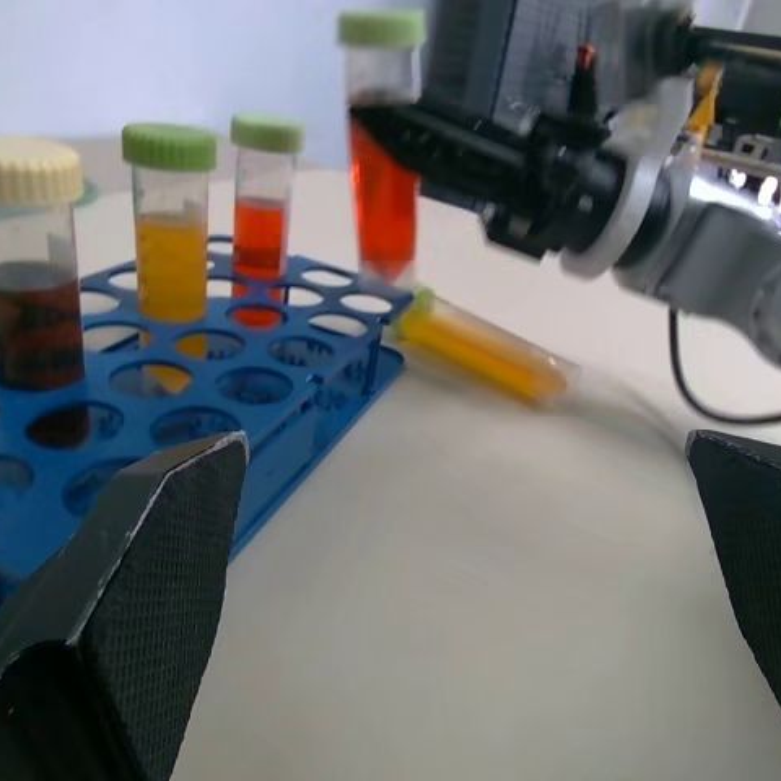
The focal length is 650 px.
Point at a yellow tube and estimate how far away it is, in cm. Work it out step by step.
Pixel: (485, 345)
Edge pixels: (473, 376), (499, 327)
Size in the image = √((499 - 473)² + (376 - 327)²) = 55 px
True size ≈ 3.2 cm
Depth = focal length × true size / size in the image = 650 × 3.2 / 55 = 37.8 cm
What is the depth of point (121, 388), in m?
0.233
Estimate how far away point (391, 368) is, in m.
0.357
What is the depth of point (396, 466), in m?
0.289
